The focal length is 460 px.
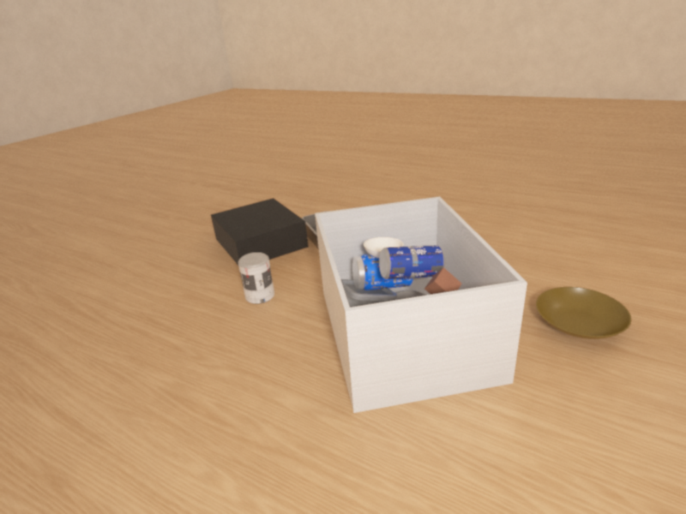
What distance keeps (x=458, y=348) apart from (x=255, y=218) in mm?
807

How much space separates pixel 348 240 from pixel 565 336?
513 millimetres

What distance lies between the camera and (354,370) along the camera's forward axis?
77.0 centimetres

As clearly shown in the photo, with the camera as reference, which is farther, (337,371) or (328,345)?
(328,345)

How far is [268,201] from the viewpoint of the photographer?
1.507m

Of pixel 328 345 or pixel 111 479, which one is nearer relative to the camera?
pixel 111 479

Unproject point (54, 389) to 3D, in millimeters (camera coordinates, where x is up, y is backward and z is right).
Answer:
(-266, -924, -580)

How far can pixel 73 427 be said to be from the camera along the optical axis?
0.834 metres

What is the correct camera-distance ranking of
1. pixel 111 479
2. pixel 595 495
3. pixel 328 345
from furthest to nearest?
pixel 328 345 → pixel 111 479 → pixel 595 495

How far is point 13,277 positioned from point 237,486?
1085mm

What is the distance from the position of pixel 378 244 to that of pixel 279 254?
385mm

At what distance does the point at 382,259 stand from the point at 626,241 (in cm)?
79.4

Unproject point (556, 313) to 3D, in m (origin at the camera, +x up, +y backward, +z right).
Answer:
(-0.126, -1.016, 0.473)

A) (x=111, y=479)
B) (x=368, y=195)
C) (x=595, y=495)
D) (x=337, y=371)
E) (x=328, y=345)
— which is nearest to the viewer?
(x=595, y=495)

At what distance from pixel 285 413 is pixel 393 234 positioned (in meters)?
0.494

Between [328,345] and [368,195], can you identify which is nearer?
[328,345]

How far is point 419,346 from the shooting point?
77.0 centimetres

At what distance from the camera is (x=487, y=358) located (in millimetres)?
810

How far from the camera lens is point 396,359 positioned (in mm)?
775

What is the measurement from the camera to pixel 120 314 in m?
1.144

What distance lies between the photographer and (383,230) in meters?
1.100

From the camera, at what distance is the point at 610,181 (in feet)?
5.541

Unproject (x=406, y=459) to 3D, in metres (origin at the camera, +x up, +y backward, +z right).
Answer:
(-0.320, -0.726, 0.099)
